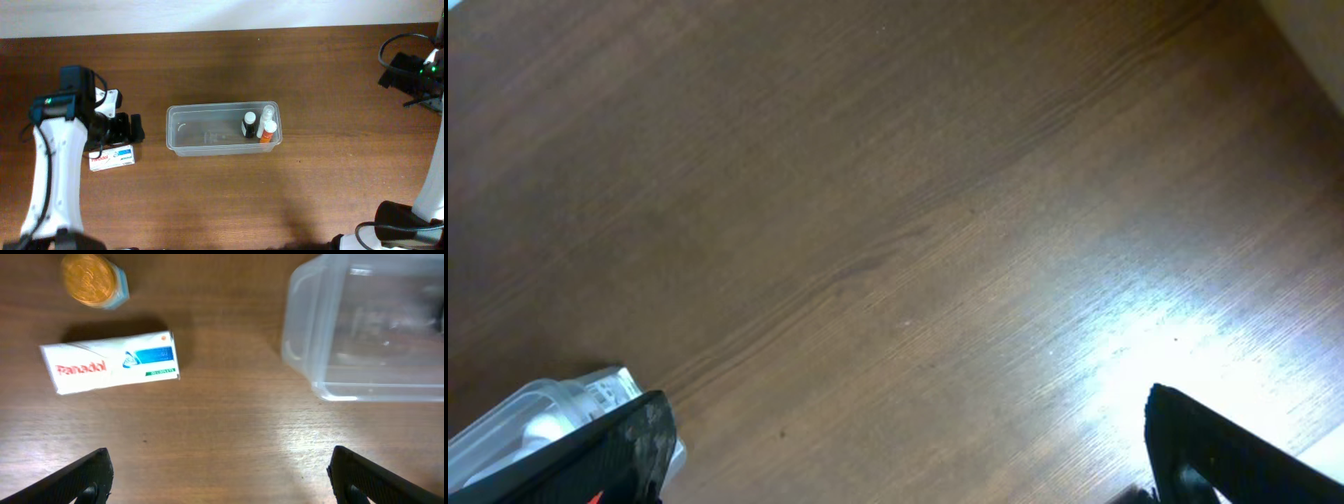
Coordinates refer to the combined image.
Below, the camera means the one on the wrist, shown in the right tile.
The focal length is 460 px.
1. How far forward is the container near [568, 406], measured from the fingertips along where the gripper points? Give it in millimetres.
175
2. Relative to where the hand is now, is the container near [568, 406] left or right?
left
